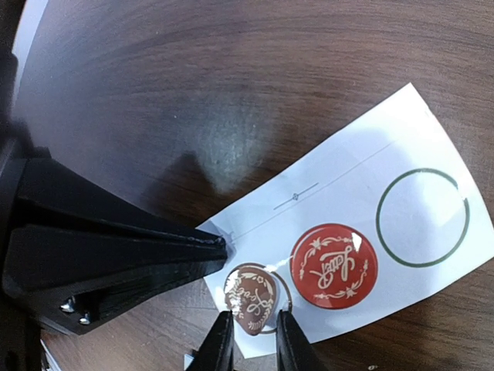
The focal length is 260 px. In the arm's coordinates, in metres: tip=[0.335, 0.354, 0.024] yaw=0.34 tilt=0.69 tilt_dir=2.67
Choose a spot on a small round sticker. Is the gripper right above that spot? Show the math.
Small round sticker: at (333, 262)
Spot straight below the gripper: (265, 316)
Error right in the image ≈ 0.028 m
Error up in the image ≈ 0.026 m
Image right, in the arm's axes = (cos(yaw), sin(yaw)) = (cos(0.34), sin(0.34)) = (0.943, 0.333)
Image up, in the arm's axes = (-sin(yaw), cos(yaw)) = (-0.333, 0.943)
Move = error right * image right + error up * image up = 0.028 * (0.943, 0.333) + 0.026 * (-0.333, 0.943) = (0.018, 0.034) m
New position = tip + move = (0.335, 0.354) + (0.018, 0.034) = (0.353, 0.388) m
Length of the move = sqrt(0.018^2 + 0.034^2) = 0.038 m
Lined up (within 0.02 m)? 0.038 >= 0.02, so no
